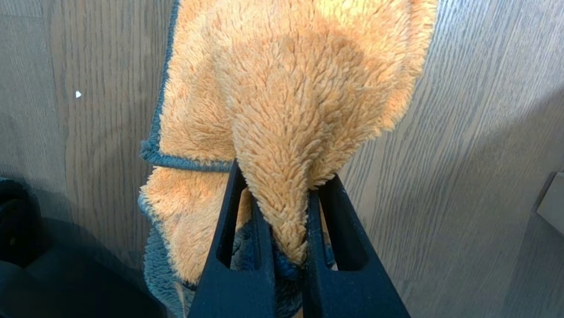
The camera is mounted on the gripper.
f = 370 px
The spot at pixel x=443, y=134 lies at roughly 46 centimetres from the camera.
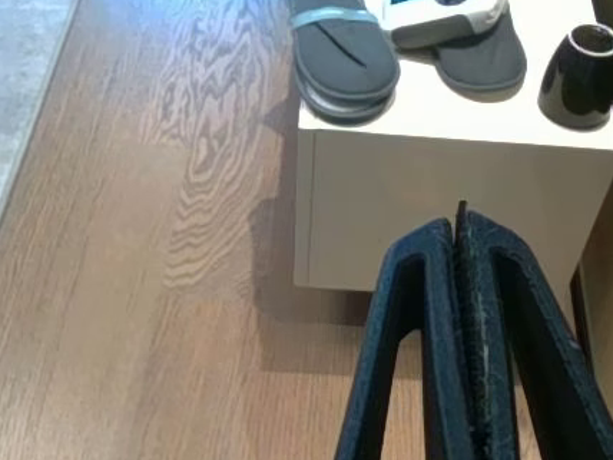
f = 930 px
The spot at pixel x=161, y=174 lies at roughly 155 centimetres from the camera.
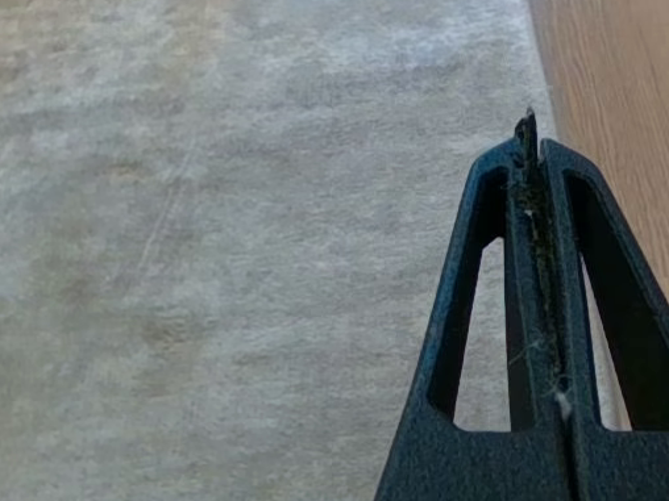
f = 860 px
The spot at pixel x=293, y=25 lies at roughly 117 centimetres from the camera.
